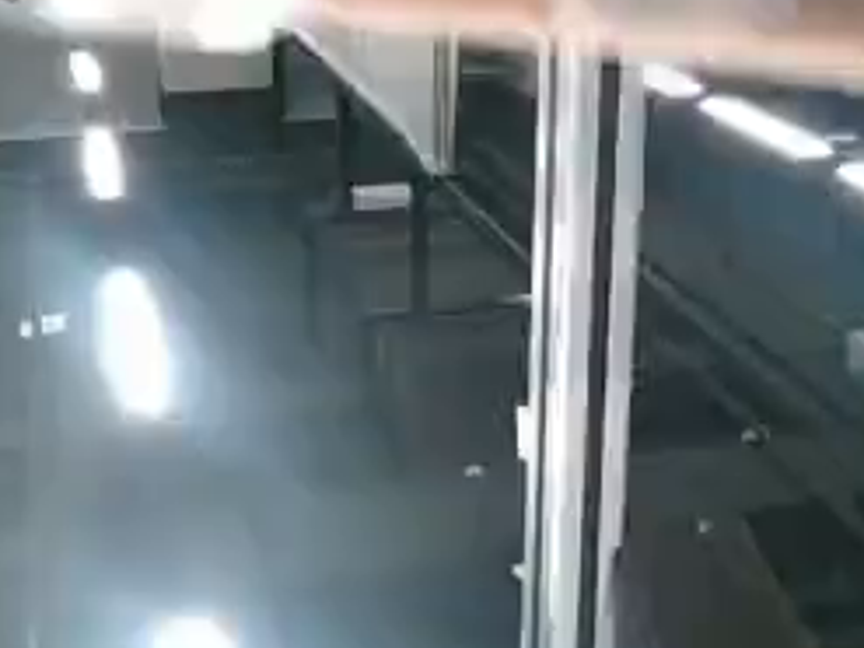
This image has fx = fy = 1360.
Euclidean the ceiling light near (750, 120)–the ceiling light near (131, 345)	125.6 inches
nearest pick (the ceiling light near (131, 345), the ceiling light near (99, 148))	the ceiling light near (131, 345)
